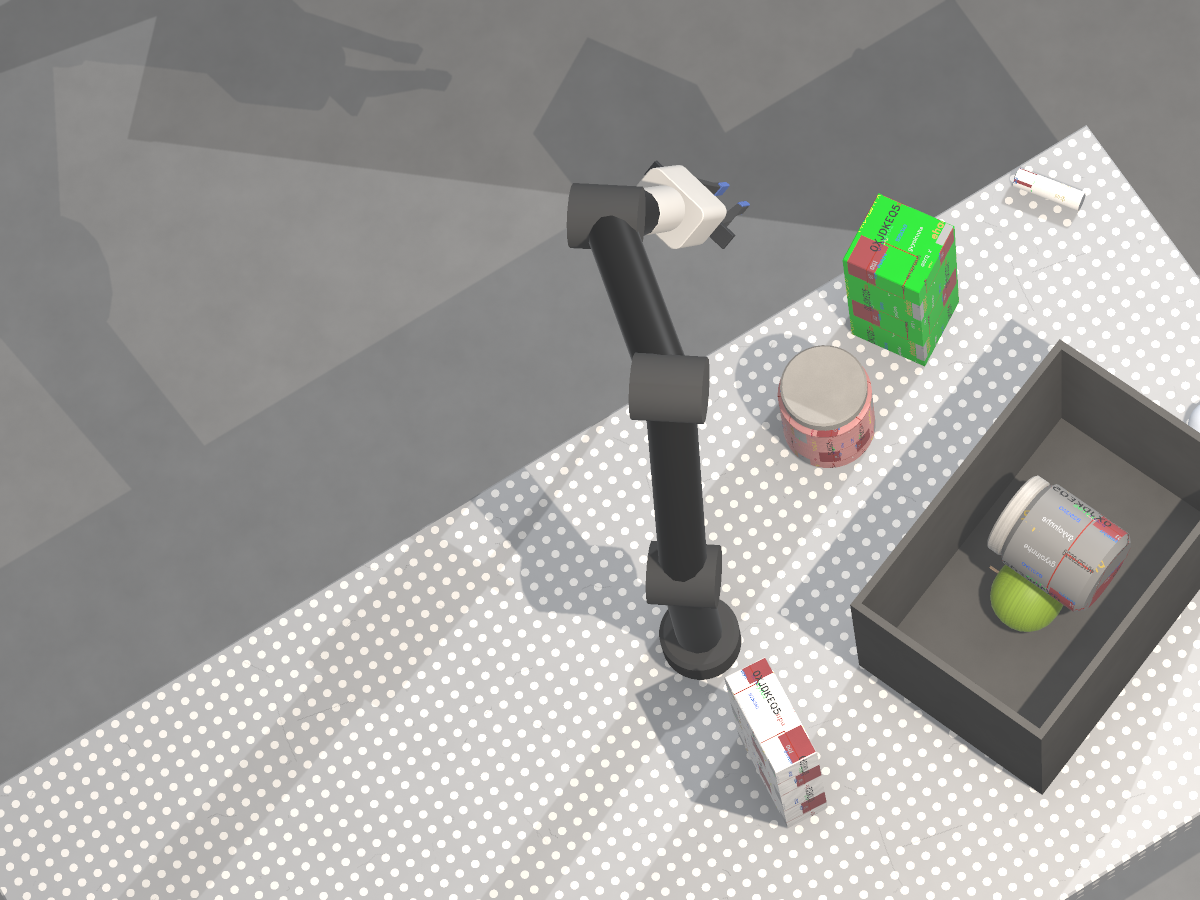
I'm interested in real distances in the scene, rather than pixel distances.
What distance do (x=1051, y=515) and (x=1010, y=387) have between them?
0.753 feet

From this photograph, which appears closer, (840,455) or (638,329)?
(638,329)

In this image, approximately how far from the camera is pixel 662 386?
3368 mm

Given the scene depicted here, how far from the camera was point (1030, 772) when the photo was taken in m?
3.64

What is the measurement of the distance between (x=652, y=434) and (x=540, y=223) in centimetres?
132.0

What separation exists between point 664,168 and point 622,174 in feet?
3.51

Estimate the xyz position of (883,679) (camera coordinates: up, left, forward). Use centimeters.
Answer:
(-20.2, -25.0, 372.4)

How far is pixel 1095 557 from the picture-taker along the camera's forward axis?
3602 mm

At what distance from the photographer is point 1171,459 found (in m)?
3.69

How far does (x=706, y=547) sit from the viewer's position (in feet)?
11.72

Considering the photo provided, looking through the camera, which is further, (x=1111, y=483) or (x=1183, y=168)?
(x=1183, y=168)

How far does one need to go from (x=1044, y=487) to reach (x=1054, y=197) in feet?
1.13

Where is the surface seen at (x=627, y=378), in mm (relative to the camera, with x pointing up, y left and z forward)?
(79, -30, 4636)

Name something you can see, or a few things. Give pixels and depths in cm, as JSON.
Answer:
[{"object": "jar", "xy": [1059, 543], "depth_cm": 361.0}]

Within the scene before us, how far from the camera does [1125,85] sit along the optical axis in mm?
4697

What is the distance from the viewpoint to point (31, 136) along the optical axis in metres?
4.81

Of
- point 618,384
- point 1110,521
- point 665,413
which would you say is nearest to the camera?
point 665,413

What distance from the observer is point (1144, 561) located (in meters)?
3.74
